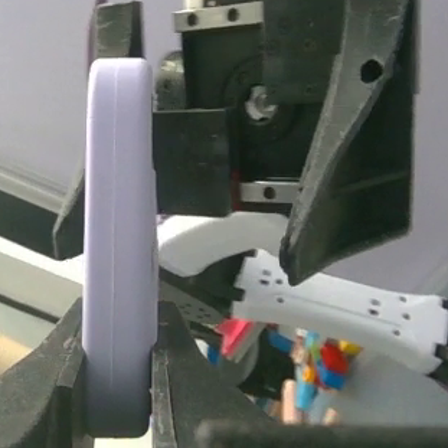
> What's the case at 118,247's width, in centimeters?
1.3 cm
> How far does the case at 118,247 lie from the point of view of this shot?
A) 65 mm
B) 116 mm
B) 116 mm
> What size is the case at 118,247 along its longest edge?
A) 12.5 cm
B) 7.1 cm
B) 7.1 cm
